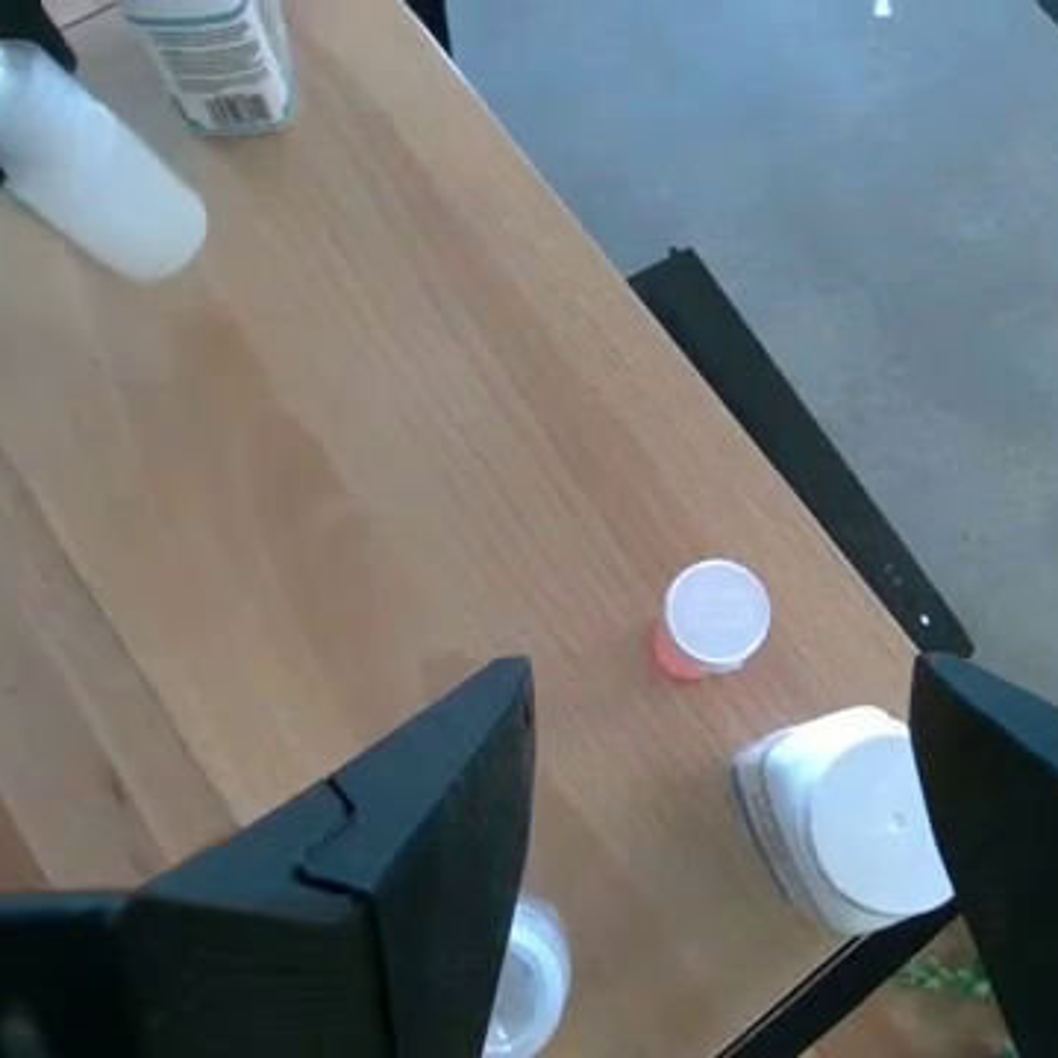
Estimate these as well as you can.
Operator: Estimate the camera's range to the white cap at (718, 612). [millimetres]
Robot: 238 millimetres
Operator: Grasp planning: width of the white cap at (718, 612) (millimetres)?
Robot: 27 millimetres
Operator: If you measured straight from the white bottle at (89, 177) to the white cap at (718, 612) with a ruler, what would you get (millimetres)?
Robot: 200 millimetres
